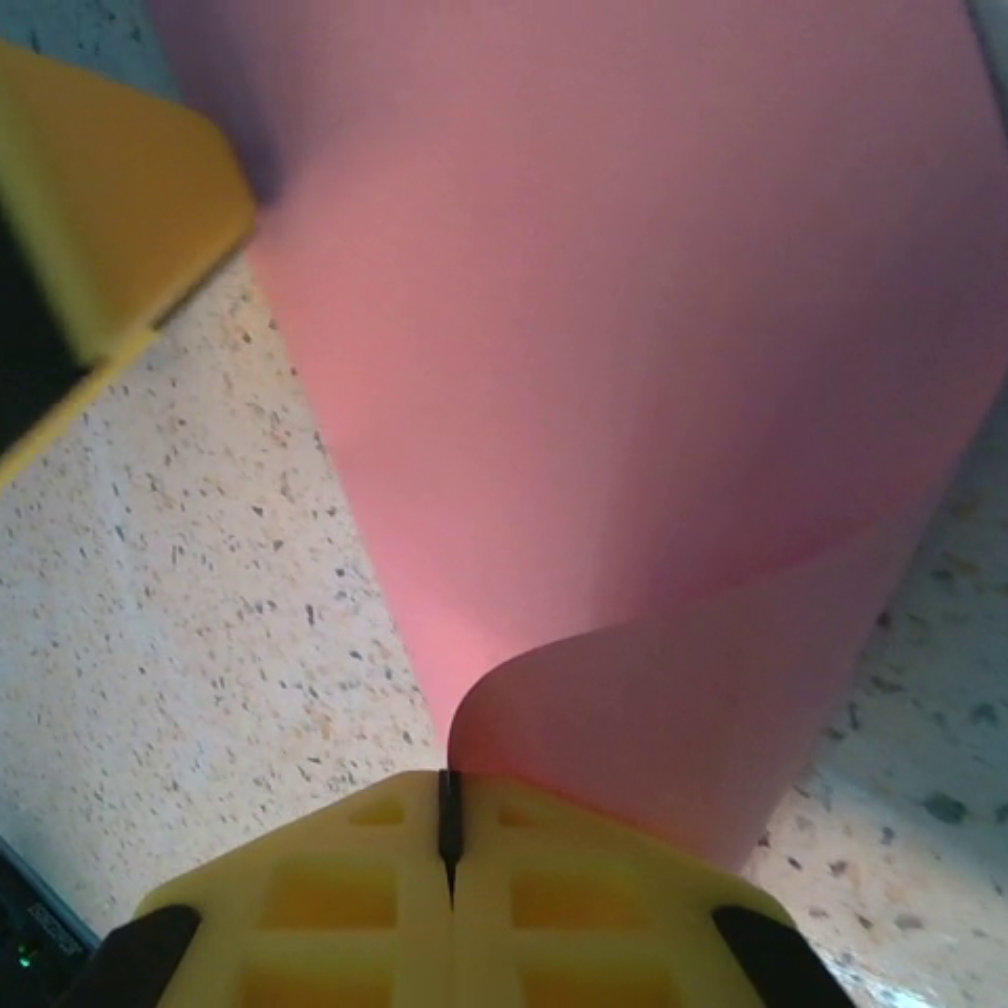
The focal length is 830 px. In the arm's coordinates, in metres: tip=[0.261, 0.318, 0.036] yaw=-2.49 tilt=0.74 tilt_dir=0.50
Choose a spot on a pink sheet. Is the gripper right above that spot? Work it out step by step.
Pink sheet: at (641, 282)
Going straight down, the gripper lands at: (594, 708)
Gap right in the image ≈ 0.004 m
Gap up in the image ≈ 0.056 m
Image right, in the arm's axes = (cos(yaw), sin(yaw)) = (cos(-2.49), sin(-2.49)) = (-0.795, -0.606)
Image up, in the arm's axes = (-sin(yaw), cos(yaw)) = (0.606, -0.795)
Move = gap right · image right + gap up · image up = 0.004 · (-0.795, -0.606) + 0.056 · (0.606, -0.795) = (0.031, -0.047) m
New position = tip + move = (0.261, 0.318) + (0.031, -0.047) = (0.292, 0.271) m
Length of the move = √(0.031² + (-0.047)²) = 0.056 m
Lined up (within 0.02 m)? 0.056 ≥ 0.02, so no
